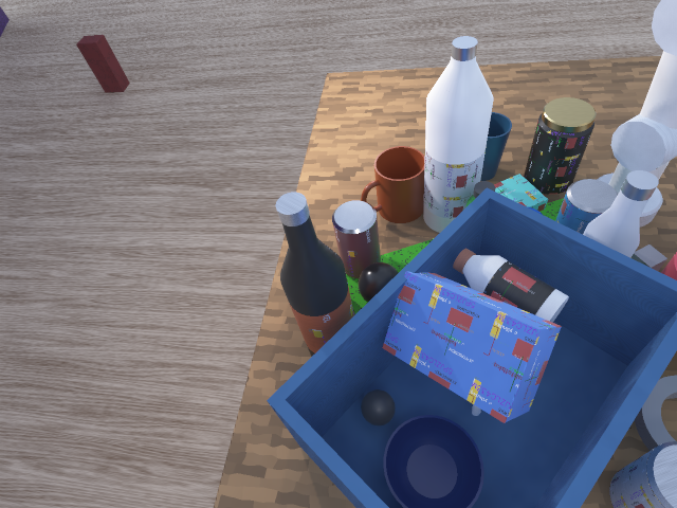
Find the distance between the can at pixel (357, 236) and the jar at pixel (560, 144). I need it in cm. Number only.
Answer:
36
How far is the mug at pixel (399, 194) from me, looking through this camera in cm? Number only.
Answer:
73
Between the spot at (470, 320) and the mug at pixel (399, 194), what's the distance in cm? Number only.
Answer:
33
